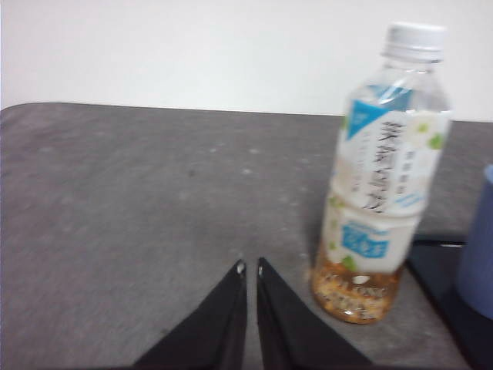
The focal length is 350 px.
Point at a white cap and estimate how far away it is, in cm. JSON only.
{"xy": [411, 42], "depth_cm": 19.1}
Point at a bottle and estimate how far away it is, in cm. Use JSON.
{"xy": [394, 130], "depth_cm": 19.5}
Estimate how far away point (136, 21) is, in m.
0.630
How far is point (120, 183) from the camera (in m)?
0.444
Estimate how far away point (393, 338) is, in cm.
27.3
